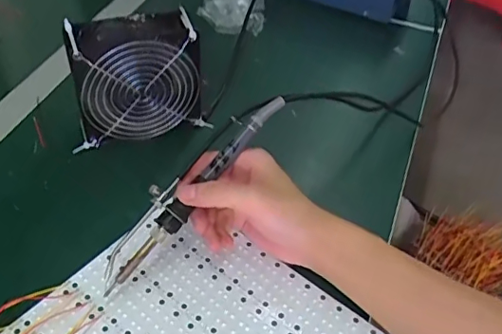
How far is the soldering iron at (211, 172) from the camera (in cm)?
44.0
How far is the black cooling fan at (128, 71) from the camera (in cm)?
53.4
